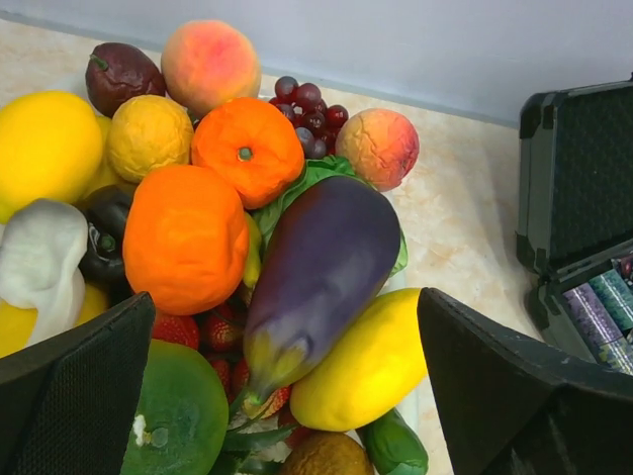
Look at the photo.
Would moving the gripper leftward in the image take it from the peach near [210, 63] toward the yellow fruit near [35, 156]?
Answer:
yes
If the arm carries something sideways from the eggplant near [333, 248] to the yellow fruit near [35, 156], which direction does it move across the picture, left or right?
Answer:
left
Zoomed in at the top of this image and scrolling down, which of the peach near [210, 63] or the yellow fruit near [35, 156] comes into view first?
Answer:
the peach
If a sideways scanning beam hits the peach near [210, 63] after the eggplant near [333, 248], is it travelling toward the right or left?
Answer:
left
